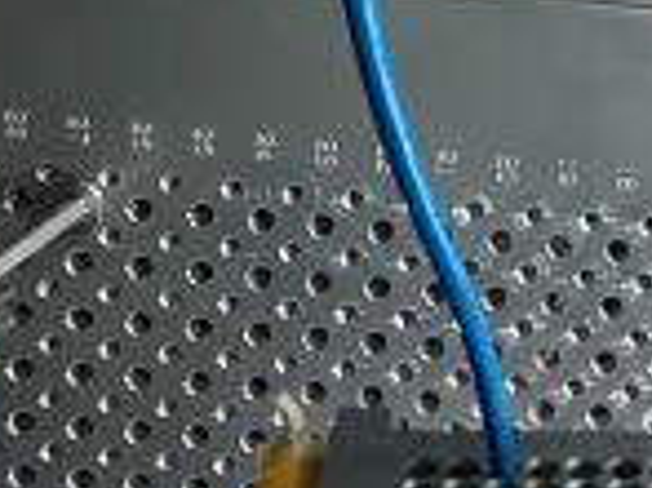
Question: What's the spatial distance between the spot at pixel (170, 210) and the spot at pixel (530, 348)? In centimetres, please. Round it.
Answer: Roughly 13 cm.

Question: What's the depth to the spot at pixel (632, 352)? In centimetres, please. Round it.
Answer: It's 45 cm away.

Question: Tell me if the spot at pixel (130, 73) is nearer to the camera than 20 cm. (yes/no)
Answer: No

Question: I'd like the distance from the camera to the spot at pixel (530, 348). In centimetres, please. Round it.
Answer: About 45 cm from the camera.

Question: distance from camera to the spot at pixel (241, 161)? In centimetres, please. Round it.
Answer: Somewhere near 45 cm.

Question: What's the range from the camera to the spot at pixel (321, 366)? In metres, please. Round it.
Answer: The spot at pixel (321, 366) sits about 0.46 m away.

